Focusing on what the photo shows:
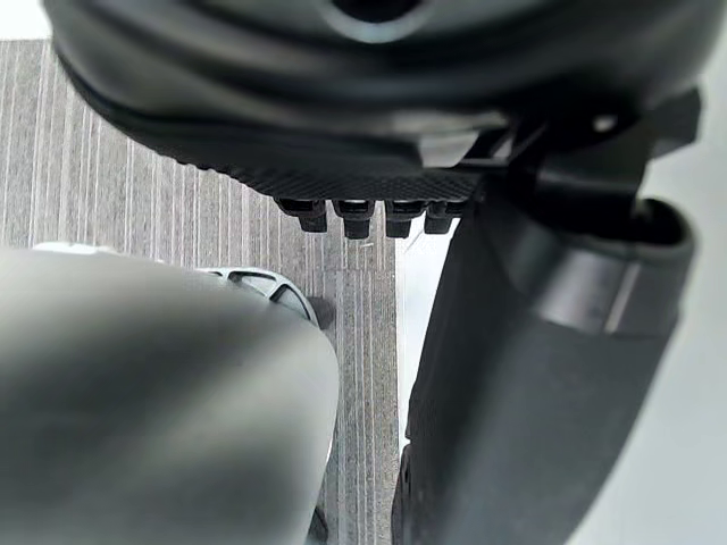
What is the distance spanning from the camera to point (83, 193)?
1.914 ft

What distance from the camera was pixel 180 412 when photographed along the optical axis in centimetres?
11.1

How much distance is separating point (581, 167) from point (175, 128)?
0.184 ft

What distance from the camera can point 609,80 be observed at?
4.1cm

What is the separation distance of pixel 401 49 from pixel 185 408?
0.398 ft

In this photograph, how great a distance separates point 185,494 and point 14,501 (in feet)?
0.115

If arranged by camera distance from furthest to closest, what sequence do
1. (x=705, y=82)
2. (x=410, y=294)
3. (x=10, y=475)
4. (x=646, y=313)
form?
(x=410, y=294) > (x=705, y=82) > (x=10, y=475) > (x=646, y=313)

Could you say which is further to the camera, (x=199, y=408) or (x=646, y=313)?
(x=199, y=408)

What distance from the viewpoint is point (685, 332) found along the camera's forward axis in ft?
0.435

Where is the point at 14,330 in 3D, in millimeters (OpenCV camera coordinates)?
(-115, 13, 104)

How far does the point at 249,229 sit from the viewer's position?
606 mm

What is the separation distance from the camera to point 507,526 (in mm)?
57

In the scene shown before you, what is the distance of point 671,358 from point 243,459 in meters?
0.167

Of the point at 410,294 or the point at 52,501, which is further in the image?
the point at 410,294

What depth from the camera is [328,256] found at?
0.613 m

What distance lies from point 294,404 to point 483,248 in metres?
0.133

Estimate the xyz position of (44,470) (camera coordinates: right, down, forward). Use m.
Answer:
(-0.075, 0.041, 0.074)

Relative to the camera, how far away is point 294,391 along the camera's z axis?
0.166 meters

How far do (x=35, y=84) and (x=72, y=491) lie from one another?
87.1 centimetres

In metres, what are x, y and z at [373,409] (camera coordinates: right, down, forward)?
(-0.010, 0.212, 0.599)

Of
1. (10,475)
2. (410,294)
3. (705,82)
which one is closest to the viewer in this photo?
(10,475)

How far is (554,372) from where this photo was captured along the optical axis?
0.044 m

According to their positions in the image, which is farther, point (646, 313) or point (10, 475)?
point (10, 475)
